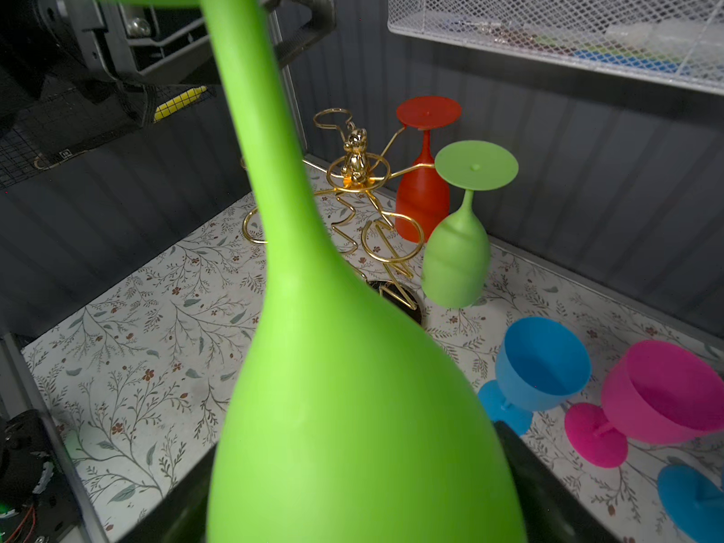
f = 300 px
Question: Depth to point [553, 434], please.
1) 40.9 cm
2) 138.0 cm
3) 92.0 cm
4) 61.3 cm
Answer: 1

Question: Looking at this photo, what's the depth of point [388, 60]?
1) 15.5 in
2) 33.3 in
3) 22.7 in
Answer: 3

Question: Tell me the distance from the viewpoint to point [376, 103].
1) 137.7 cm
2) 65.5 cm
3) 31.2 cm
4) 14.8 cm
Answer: 2

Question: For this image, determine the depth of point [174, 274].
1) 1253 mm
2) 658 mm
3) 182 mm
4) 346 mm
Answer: 2

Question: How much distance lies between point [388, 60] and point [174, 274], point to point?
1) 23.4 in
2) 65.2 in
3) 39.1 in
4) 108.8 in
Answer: 1

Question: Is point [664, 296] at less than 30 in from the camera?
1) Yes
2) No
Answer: 1

